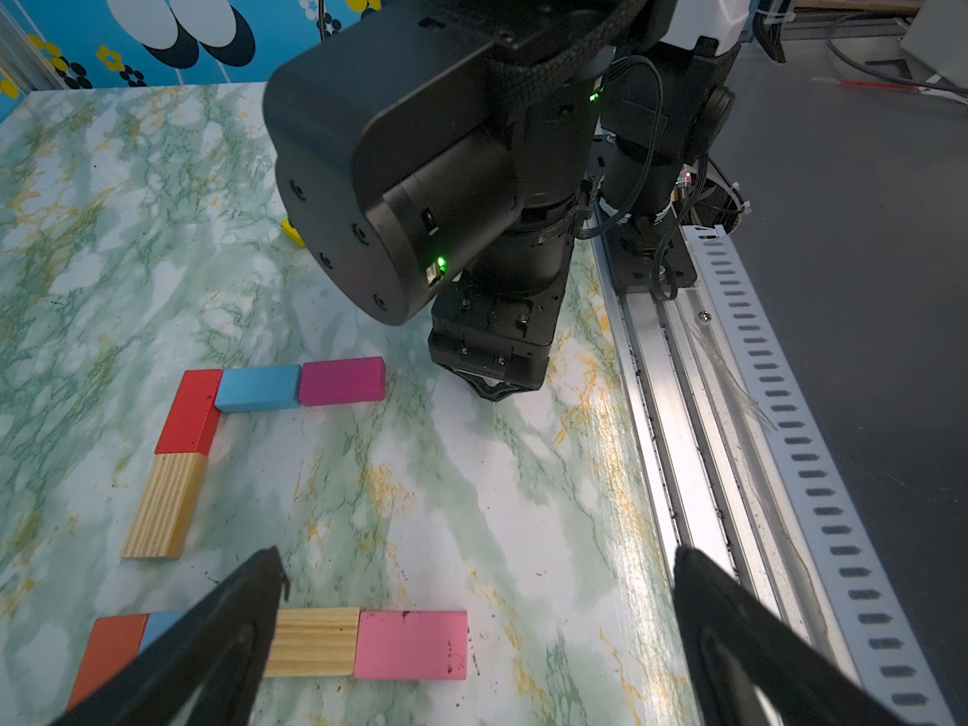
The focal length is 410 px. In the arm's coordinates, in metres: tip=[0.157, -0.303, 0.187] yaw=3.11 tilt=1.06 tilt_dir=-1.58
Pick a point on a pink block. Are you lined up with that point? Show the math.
Pink block: pixel (411, 646)
Going straight down, the gripper lands at: (481, 608)
Error right in the image: about -0.037 m
Error up in the image: about -0.017 m
Image right, in the arm's axes = (cos(yaw), sin(yaw)) = (cos(3.11), sin(3.11)) = (-1.000, 0.032)
Image up, in the arm's axes = (-sin(yaw), cos(yaw)) = (-0.032, -1.000)
Move = error right * image right + error up * image up = -0.037 * (-1.000, 0.032) + (-0.017) * (-0.032, -1.000) = (0.038, 0.016) m
New position = tip + move = (0.157, -0.303) + (0.038, 0.016) = (0.195, -0.287) m
Length of the move = sqrt(0.038^2 + 0.016^2) = 0.041 m
Lined up (within 0.02 m)? 0.041 >= 0.02, so no
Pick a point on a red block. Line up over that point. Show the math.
Red block: pixel (193, 419)
Going straight down, the gripper lands at: (481, 608)
Error right in the image: about -0.202 m
Error up in the image: about 0.108 m
Image right, in the arm's axes = (cos(yaw), sin(yaw)) = (cos(3.11), sin(3.11)) = (-1.000, 0.032)
Image up, in the arm's axes = (-sin(yaw), cos(yaw)) = (-0.032, -1.000)
Move = error right * image right + error up * image up = -0.202 * (-1.000, 0.032) + 0.108 * (-0.032, -1.000) = (0.199, -0.114) m
New position = tip + move = (0.157, -0.303) + (0.199, -0.114) = (0.356, -0.417) m
Length of the move = sqrt(0.199^2 + (-0.114)^2) = 0.229 m
Lined up to begin with (within 0.02 m)? 0.229 >= 0.02, so no
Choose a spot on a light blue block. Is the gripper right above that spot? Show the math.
Light blue block: pixel (253, 389)
Going straight down, the gripper lands at: (481, 608)
Error right in the image: about -0.164 m
Error up in the image: about 0.130 m
Image right, in the arm's axes = (cos(yaw), sin(yaw)) = (cos(3.11), sin(3.11)) = (-1.000, 0.032)
Image up, in the arm's axes = (-sin(yaw), cos(yaw)) = (-0.032, -1.000)
Move = error right * image right + error up * image up = -0.164 * (-1.000, 0.032) + 0.130 * (-0.032, -1.000) = (0.160, -0.135) m
New position = tip + move = (0.157, -0.303) + (0.160, -0.135) = (0.317, -0.438) m
Length of the move = sqrt(0.160^2 + (-0.135)^2) = 0.209 m
Lined up (within 0.02 m)? 0.209 >= 0.02, so no
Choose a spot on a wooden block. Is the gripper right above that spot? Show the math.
Wooden block: pixel (156, 535)
Going straight down, the gripper lands at: (481, 608)
Error right in the image: about -0.199 m
Error up in the image: about 0.037 m
Image right, in the arm's axes = (cos(yaw), sin(yaw)) = (cos(3.11), sin(3.11)) = (-1.000, 0.032)
Image up, in the arm's axes = (-sin(yaw), cos(yaw)) = (-0.032, -1.000)
Move = error right * image right + error up * image up = -0.199 * (-1.000, 0.032) + 0.037 * (-0.032, -1.000) = (0.198, -0.043) m
New position = tip + move = (0.157, -0.303) + (0.198, -0.043) = (0.355, -0.346) m
Length of the move = sqrt(0.198^2 + (-0.043)^2) = 0.203 m
Lined up (within 0.02 m)? 0.203 >= 0.02, so no
